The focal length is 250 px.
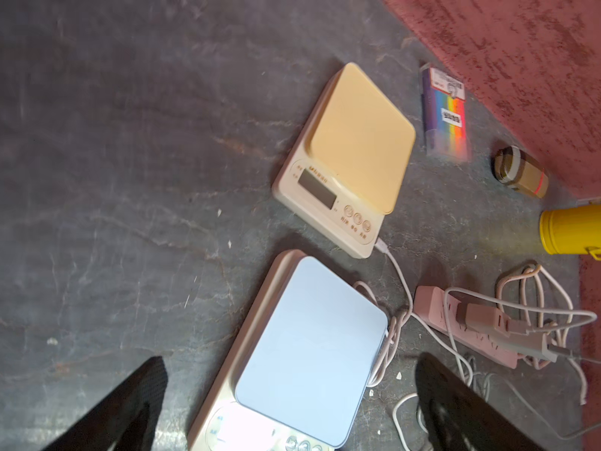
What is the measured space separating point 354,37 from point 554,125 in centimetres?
48.6

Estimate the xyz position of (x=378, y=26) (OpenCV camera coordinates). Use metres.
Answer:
(0.113, -0.271, 0.373)

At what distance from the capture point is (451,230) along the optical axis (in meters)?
0.414

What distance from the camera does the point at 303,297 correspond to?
0.750ft

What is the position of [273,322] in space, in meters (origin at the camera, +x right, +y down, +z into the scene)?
(-0.023, 0.075, 0.211)

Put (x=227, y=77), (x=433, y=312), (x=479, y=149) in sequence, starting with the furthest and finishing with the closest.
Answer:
(x=479, y=149)
(x=433, y=312)
(x=227, y=77)

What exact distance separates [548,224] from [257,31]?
671 mm

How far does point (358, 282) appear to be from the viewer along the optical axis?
29.8 centimetres

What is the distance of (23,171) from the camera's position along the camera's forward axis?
168 mm

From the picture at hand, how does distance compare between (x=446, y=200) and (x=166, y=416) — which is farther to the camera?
(x=446, y=200)

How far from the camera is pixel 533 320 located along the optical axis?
0.520 m

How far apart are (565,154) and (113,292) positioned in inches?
34.48

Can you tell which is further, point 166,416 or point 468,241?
point 468,241

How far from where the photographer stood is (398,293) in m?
0.342

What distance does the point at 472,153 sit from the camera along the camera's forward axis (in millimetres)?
467

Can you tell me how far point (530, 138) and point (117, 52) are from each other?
0.767 m

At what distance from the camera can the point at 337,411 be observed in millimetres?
238

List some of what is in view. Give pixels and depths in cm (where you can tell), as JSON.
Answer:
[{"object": "pale adapter", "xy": [486, 315], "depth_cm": 32.4}, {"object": "yellow-topped scale", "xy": [358, 156], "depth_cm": 27.9}, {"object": "blue-topped scale", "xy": [307, 351], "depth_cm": 22.7}, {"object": "white cable", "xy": [409, 296]}]
